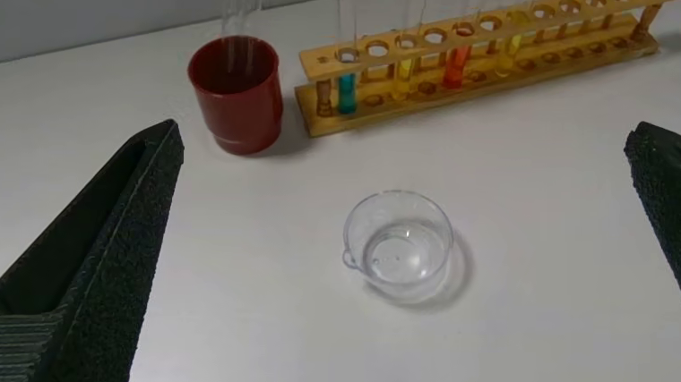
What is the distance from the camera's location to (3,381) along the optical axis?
70 mm

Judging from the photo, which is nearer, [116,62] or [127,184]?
[127,184]

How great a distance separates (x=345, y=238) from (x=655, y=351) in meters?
0.25

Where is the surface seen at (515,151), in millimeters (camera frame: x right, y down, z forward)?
(170, -39, 555)

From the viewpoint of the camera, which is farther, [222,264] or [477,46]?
[477,46]

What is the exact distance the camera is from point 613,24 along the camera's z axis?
2.069 feet

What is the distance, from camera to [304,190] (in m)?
0.54

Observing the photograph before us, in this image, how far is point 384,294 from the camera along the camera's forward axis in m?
0.48

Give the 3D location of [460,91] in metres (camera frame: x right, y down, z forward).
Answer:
(0.123, -0.103, 0.587)

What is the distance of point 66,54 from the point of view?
65.2cm

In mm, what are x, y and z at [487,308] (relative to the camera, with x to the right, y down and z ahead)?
(118, 94, 468)

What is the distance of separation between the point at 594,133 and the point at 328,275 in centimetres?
30.2

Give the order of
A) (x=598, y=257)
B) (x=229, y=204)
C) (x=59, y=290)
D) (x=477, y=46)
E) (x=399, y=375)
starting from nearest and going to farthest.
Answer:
(x=59, y=290) → (x=399, y=375) → (x=598, y=257) → (x=229, y=204) → (x=477, y=46)

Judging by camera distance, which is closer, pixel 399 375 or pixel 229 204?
pixel 399 375

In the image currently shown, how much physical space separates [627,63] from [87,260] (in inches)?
25.85

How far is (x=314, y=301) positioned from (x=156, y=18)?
0.41 meters

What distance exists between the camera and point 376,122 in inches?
22.80

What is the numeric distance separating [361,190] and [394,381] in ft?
0.57

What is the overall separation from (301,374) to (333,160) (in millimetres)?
202

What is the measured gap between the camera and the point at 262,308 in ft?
1.56

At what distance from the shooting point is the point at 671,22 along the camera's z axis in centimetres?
65.2

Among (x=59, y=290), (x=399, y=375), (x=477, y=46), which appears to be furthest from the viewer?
(x=477, y=46)

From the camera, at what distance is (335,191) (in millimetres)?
536
